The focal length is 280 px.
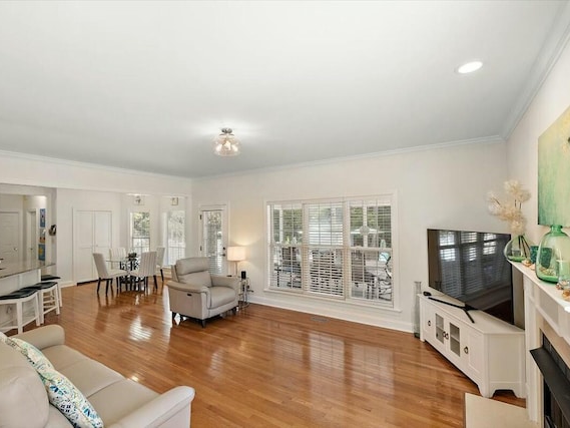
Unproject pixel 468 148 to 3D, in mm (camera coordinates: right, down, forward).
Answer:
(2365, -841, 3667)

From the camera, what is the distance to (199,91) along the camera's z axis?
2.18m

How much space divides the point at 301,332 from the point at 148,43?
3708 mm

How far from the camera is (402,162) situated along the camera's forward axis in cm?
409

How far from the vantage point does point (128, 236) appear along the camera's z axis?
8.04 metres

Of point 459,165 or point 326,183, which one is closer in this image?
point 459,165

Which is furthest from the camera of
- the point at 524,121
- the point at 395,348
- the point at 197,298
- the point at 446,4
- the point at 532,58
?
the point at 197,298

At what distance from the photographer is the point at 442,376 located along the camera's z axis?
284cm

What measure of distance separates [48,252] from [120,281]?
1.95 meters

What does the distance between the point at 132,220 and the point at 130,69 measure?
285 inches

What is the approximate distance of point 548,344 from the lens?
193 centimetres

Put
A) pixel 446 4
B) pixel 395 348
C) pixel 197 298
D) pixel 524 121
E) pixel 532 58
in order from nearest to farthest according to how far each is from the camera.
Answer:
pixel 446 4, pixel 532 58, pixel 524 121, pixel 395 348, pixel 197 298

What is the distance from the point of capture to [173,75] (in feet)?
6.35

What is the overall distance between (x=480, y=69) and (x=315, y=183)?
3.03 meters

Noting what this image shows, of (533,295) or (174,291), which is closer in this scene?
(533,295)

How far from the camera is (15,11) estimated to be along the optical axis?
1349mm

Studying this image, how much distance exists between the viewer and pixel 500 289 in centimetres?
266

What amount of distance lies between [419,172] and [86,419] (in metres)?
4.18

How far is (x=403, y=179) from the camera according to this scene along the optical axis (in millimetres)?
4090

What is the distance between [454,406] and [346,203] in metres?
2.81

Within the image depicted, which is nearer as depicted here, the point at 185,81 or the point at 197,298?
the point at 185,81

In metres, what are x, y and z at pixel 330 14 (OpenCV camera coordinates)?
(0.22, -0.98, 1.39)

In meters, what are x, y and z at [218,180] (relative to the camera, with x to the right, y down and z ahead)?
(-1.42, -0.71, 6.03)
